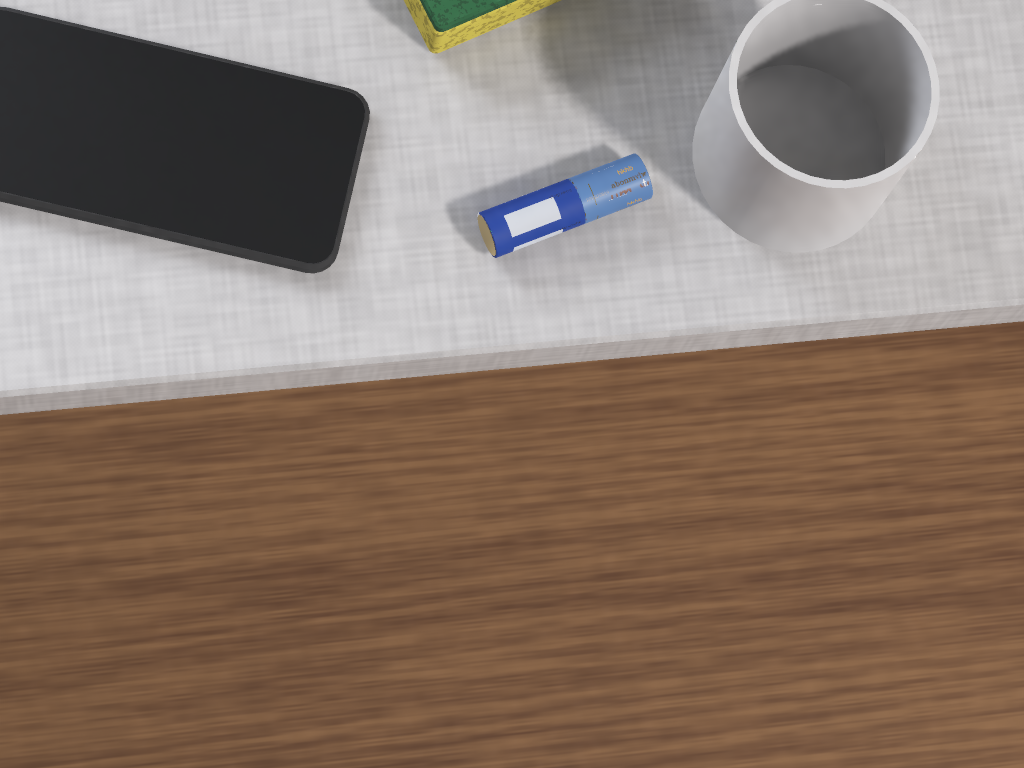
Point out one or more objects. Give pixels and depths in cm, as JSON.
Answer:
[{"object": "battery", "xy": [565, 205], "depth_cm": 121.4}]

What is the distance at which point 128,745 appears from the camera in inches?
81.64

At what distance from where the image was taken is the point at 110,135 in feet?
3.974

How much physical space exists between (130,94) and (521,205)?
6.00 inches

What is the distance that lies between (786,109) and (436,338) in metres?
0.164

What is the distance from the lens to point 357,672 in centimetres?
210.2

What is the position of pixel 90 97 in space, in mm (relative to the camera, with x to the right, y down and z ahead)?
(-158, -107, 1214)

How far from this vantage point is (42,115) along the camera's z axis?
1.210 m

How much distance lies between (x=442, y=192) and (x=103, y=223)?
0.128 meters

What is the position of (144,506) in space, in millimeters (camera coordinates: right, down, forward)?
(-239, 80, 2114)

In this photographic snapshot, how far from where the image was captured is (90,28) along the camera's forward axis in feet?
4.008

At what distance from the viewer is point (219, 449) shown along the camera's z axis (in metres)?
2.129

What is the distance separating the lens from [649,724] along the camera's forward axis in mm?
2115

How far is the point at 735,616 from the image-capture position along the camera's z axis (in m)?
2.140

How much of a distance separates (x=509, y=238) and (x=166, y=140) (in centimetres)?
13.3
